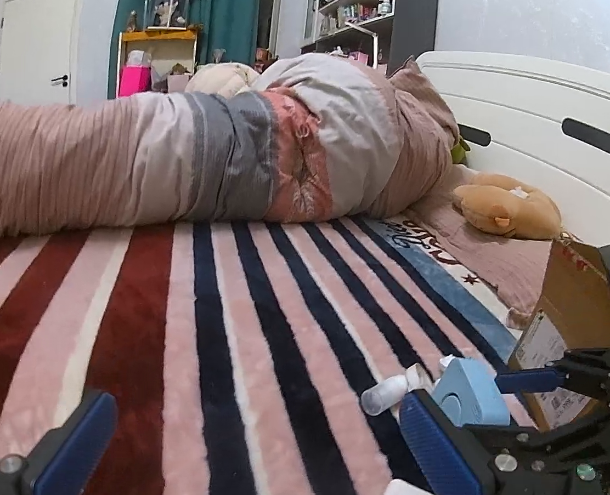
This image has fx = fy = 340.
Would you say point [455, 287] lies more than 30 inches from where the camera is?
no
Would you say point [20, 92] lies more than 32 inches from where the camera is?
yes
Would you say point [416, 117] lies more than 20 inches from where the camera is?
yes
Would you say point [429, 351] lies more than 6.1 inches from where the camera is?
yes
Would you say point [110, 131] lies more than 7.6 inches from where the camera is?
yes
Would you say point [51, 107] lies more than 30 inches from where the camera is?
no
